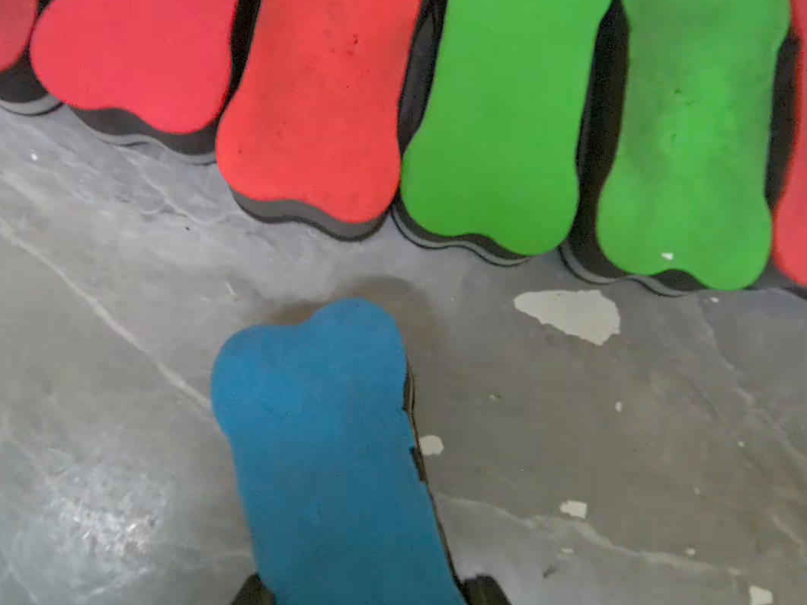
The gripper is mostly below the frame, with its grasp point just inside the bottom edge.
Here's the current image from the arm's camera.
In gripper coordinates, the offset from the fingertips to the blue eraser seen at (329, 450) is 0 inches left, 1 inch up and 0 inches forward.
